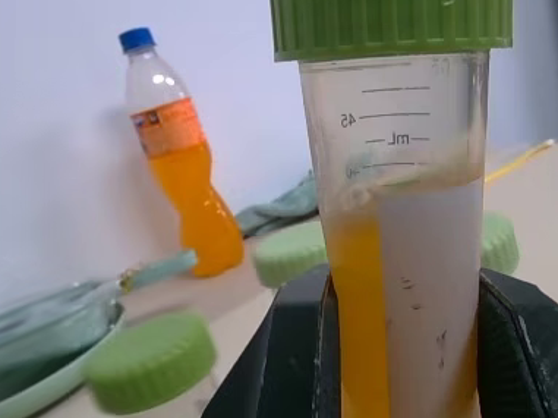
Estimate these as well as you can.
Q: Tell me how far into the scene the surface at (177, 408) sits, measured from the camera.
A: Approx. 16.2 centimeters
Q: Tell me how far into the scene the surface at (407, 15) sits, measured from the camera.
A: Approx. 7.1 centimeters
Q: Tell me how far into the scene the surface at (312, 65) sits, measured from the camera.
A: Approx. 8.1 centimeters
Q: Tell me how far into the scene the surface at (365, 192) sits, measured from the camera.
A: Approx. 8.1 centimeters
